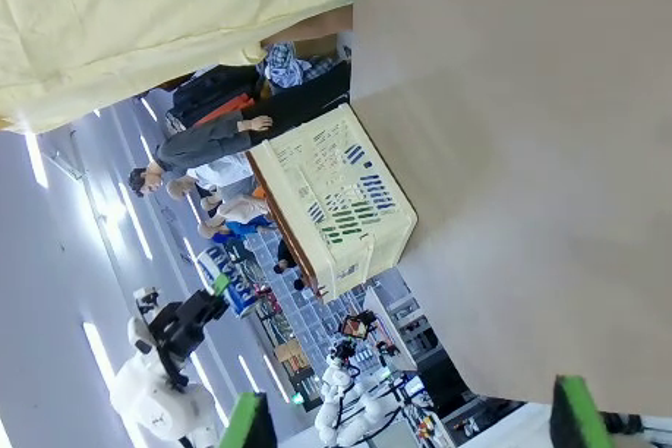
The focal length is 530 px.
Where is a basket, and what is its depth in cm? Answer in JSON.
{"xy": [347, 215], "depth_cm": 88.1}
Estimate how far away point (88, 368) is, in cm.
325.6
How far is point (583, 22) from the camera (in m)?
0.312
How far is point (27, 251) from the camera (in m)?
3.062
